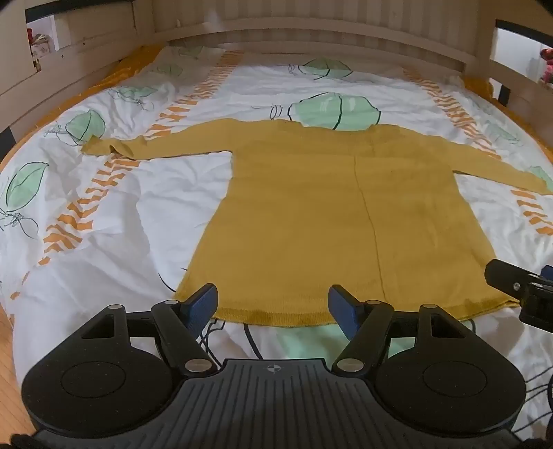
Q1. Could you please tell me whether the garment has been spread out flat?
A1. Yes, it is spread out.

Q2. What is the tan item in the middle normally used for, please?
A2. Wearing on the upper body

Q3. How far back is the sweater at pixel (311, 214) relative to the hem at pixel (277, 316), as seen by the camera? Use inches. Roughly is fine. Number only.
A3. 4

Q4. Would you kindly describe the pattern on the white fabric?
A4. Green leaf shapes, dark outlines and orange stripes

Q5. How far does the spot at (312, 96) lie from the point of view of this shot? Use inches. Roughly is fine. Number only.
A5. 25

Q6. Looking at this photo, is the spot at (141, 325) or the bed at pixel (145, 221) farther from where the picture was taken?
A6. bed at pixel (145, 221)

